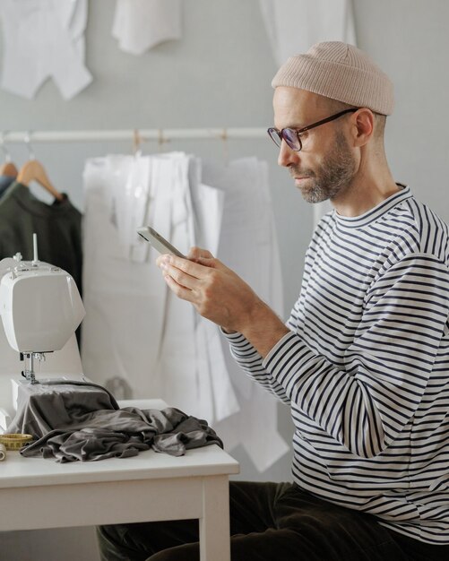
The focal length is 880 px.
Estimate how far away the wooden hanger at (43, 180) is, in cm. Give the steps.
Endpoints: (17, 175), (62, 195)
True size ~ 15.3 cm
Size in the image = sqrt((62 - 17)**2 + (195 - 175)**2) = 49 px
Depth = focal length * true size / size in the image = 880 * 15.3 / 49 = 274.8 cm
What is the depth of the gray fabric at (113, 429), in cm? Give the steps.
Endpoints: (6, 432), (215, 432)
True size ~ 37.6 cm
Size in the image = 215 - 6 = 209 px
Depth = focal length * true size / size in the image = 880 * 37.6 / 209 = 158.3 cm
